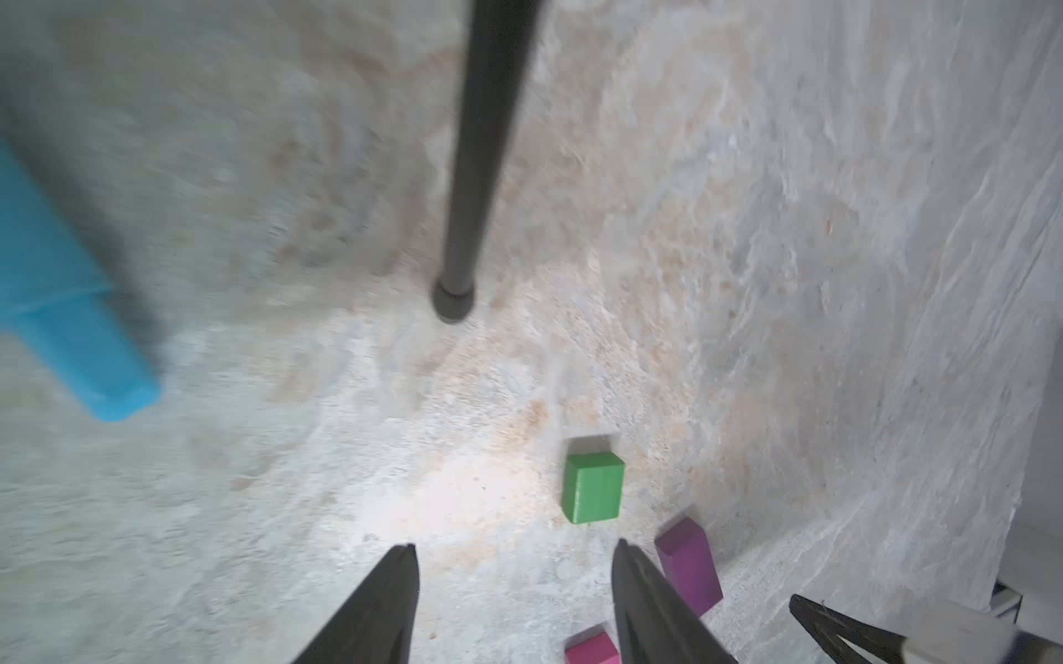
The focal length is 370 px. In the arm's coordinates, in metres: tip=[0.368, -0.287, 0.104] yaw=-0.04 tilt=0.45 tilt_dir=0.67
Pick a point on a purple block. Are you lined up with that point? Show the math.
Purple block: pixel (684, 551)
Spot straight below the gripper: (453, 428)
Offset right in the image ≈ 0.138 m
Offset up in the image ≈ -0.092 m
Image right, in the arm's axes = (cos(yaw), sin(yaw)) = (cos(-0.04), sin(-0.04)) = (0.999, -0.040)
Image up, in the arm's axes = (-sin(yaw), cos(yaw)) = (0.040, 0.999)
Move = offset right * image right + offset up * image up = 0.138 * (0.999, -0.040) + (-0.092) * (0.040, 0.999) = (0.134, -0.097) m
New position = tip + move = (0.368, -0.287) + (0.134, -0.097) = (0.502, -0.384) m
Distance to move = sqrt(0.134^2 + (-0.097)^2) = 0.165 m
Lined up (within 0.02 m)? 0.165 >= 0.02, so no
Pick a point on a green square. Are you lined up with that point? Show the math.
Green square: pixel (592, 471)
Spot straight below the gripper: (453, 428)
Offset right in the image ≈ 0.066 m
Offset up in the image ≈ -0.025 m
Image right, in the arm's axes = (cos(yaw), sin(yaw)) = (cos(-0.04), sin(-0.04)) = (0.999, -0.040)
Image up, in the arm's axes = (-sin(yaw), cos(yaw)) = (0.040, 0.999)
Move = offset right * image right + offset up * image up = 0.066 * (0.999, -0.040) + (-0.025) * (0.040, 0.999) = (0.065, -0.028) m
New position = tip + move = (0.368, -0.287) + (0.065, -0.028) = (0.433, -0.315) m
Distance to move = sqrt(0.065^2 + (-0.028)^2) = 0.071 m
Lined up (within 0.02 m)? 0.071 >= 0.02, so no
